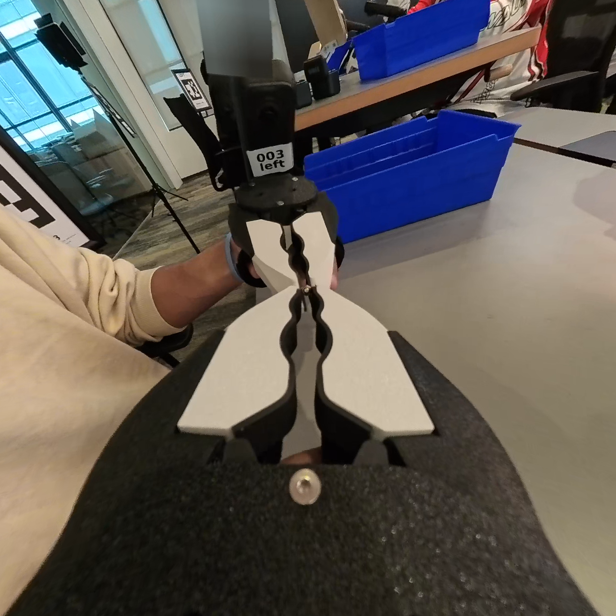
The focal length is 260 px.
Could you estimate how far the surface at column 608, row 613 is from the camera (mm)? 132 mm
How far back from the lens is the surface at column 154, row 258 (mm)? 2577 mm
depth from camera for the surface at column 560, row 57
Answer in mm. 1057 mm
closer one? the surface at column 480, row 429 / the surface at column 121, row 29 The surface at column 480, row 429
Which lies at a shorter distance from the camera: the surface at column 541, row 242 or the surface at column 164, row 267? The surface at column 541, row 242
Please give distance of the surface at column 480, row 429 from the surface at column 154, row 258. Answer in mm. 3012 mm
